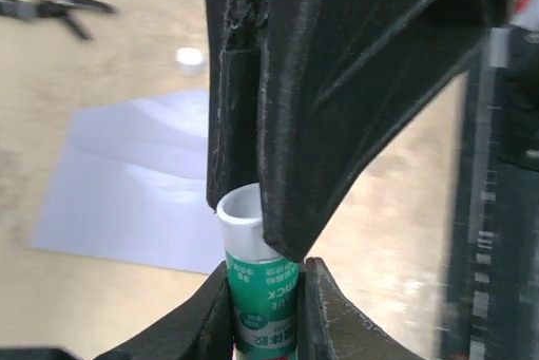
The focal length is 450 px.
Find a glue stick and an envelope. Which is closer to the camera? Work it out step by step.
Glue stick: pixel (264, 275), depth ≈ 11.7 cm
Envelope: pixel (127, 213), depth ≈ 39.2 cm
Comparison: 11.7 < 39.2
Closer to the camera: glue stick
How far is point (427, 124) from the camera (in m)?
0.498
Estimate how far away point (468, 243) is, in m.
0.453
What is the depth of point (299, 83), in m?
0.094
